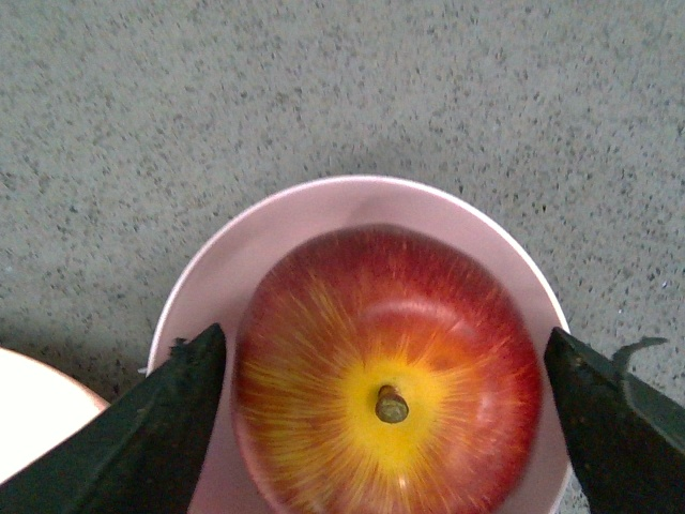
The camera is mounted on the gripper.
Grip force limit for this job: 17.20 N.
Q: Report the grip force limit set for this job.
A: 17.20 N
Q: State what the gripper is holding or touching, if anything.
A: The dark fingers are on either side of the pink container with the apple in it, but it isn't clear whether they are touching it.
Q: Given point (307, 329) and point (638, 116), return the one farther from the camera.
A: Point (638, 116) is further.
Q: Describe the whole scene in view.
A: A red and yellow apple with a short brown stem sits in a pale pink round container on a speckled grey surface. Two dark gripper fingers reach in from the lower left and lower right. Part of a pale, rounded object shows at the left edge.
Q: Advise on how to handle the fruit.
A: Grip it gently around its sides, taking care not to squeeze hard or catch the rim of the container.
